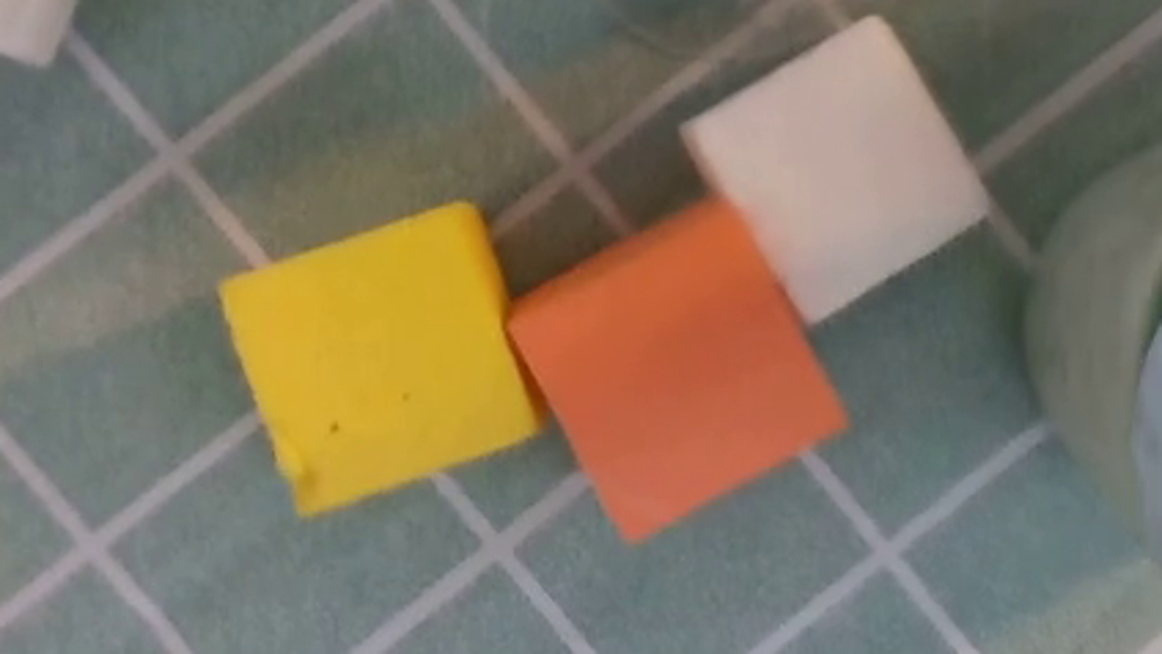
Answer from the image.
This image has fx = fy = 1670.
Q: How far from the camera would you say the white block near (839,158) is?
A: 237 mm
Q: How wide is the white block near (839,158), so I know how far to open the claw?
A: 32 mm
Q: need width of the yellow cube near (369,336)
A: 35 mm
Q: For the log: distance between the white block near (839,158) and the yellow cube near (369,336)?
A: 70 mm
